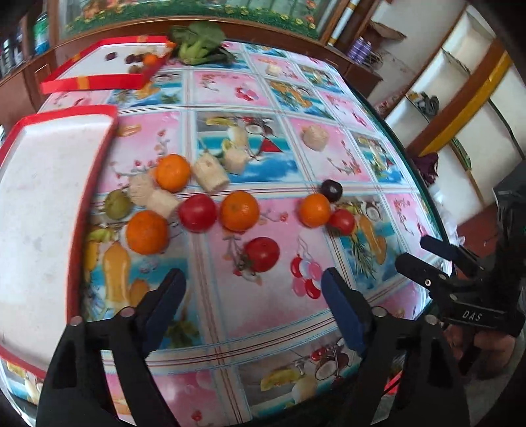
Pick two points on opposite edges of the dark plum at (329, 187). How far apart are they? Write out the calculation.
Physical span ~ 2.9 cm
Edge pixels: (322, 181), (340, 198)
Span in pixels = sqrt((340 - 322)**2 + (198 - 181)**2) = 25 px
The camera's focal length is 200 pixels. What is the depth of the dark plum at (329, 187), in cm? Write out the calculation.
Depth = focal length * physical span / span in pixels = 200 * 2.9 / 25 = 23.2 cm
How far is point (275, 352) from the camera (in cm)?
14.4
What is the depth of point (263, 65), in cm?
39.8
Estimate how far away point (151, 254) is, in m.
0.144
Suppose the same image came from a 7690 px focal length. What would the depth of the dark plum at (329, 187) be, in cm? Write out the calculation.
Depth = focal length * physical span / span in pixels = 7690 * 2.9 / 25 = 892.0 cm
